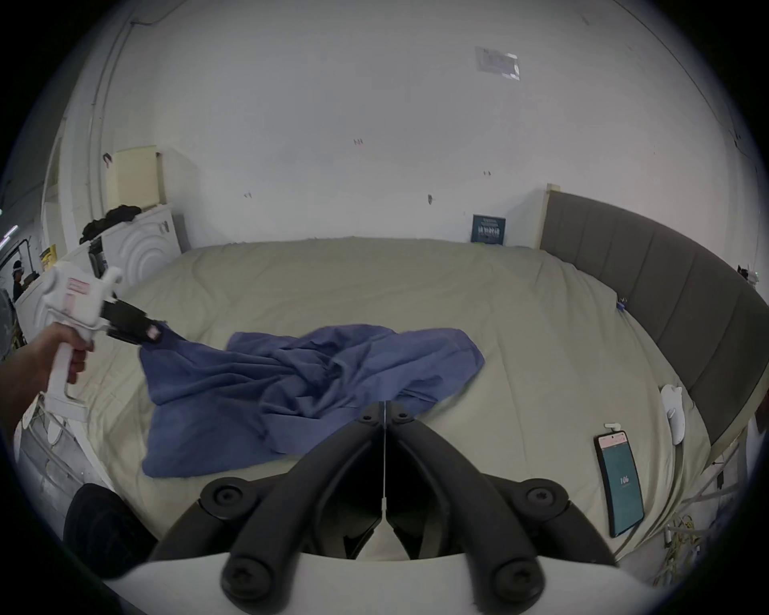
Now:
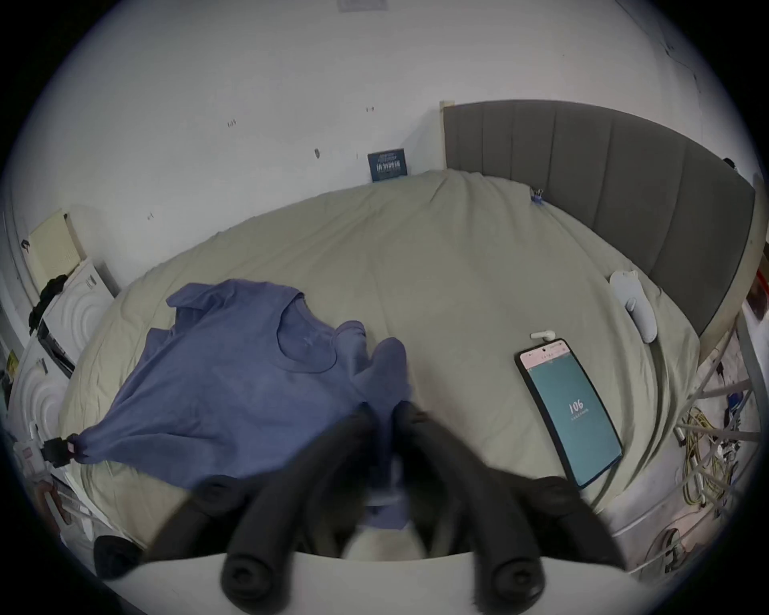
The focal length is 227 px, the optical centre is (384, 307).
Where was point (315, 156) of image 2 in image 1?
[427, 201]
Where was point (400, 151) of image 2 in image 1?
[502, 221]
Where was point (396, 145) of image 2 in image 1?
[500, 214]
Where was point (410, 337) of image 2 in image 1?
[530, 409]
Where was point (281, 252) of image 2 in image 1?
[401, 290]
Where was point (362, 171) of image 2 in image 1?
[465, 228]
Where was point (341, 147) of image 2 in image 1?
[452, 200]
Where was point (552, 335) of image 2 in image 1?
[618, 427]
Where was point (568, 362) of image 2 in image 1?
[625, 448]
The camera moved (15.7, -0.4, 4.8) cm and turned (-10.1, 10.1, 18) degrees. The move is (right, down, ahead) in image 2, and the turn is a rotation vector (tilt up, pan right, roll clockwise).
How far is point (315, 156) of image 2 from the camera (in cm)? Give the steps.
In image 1: (427, 201)
Lens distortion: too large to triangulate
Depth ≈ 85.8 cm
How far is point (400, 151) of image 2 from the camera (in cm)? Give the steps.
In image 1: (502, 221)
Lens distortion: too large to triangulate
Depth ≈ 92.9 cm
